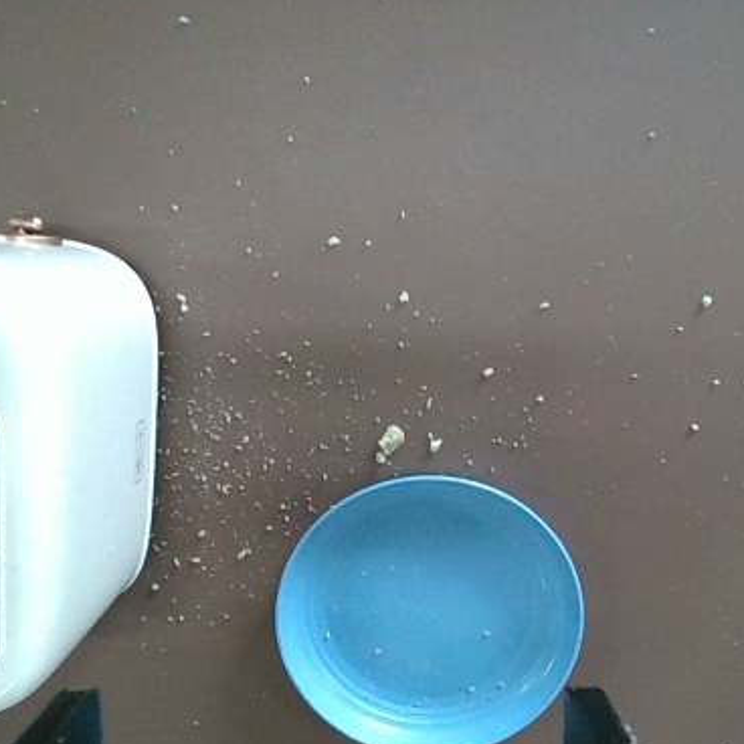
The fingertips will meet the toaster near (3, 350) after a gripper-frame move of 15.1cm to the left, 7.2cm up and 17.2cm forward.
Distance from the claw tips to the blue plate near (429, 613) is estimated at 36.8cm.
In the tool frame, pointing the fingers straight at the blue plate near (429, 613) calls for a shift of 4.0cm to the right and 10.5cm down.
